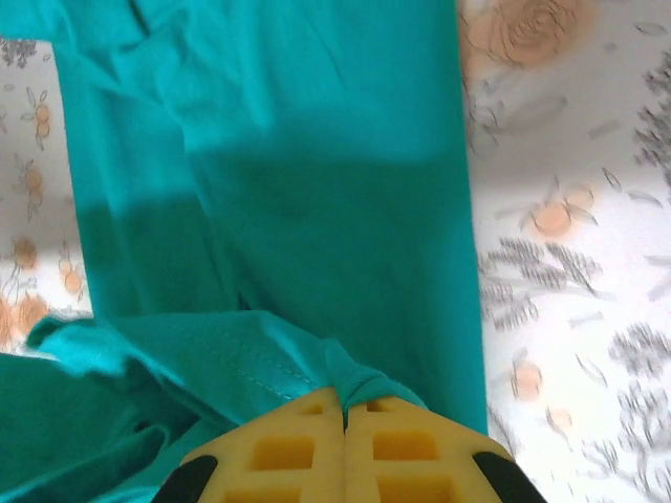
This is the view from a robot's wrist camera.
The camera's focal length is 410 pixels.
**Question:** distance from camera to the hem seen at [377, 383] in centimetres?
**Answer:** 8.6 cm.

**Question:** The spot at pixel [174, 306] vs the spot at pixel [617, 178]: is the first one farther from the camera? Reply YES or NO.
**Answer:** YES.

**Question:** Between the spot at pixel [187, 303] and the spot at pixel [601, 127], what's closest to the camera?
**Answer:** The spot at pixel [601, 127].

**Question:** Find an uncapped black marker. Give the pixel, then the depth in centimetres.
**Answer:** I don't see an uncapped black marker.

